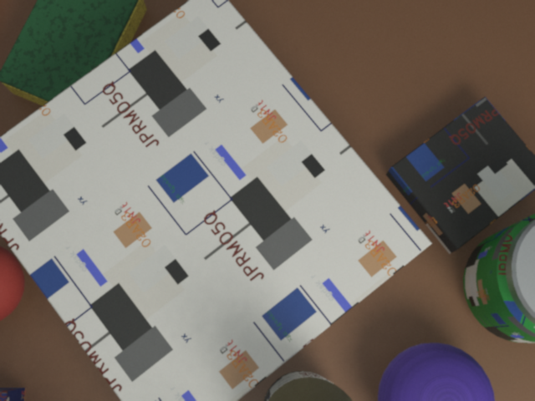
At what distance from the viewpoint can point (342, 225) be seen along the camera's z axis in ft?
1.517

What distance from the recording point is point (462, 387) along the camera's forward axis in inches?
17.80

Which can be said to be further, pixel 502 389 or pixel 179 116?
pixel 502 389

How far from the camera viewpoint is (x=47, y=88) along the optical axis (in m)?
0.532

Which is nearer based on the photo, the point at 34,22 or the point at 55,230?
the point at 55,230

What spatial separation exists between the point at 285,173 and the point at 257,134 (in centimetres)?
3.1

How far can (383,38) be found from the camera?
1.876ft

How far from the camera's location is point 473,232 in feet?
1.695

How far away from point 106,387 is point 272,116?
0.734 ft

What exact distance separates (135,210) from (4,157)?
9.1 centimetres

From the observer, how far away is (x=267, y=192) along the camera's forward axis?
1.531ft

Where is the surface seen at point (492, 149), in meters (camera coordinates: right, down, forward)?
(0.160, -0.036, 0.528)

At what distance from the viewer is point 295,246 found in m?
0.460

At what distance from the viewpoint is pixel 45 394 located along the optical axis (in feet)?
1.711

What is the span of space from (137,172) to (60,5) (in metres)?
0.161

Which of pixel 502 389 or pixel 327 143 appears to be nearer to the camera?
pixel 327 143

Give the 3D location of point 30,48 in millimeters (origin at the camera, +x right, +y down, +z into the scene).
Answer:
(-172, -110, 538)
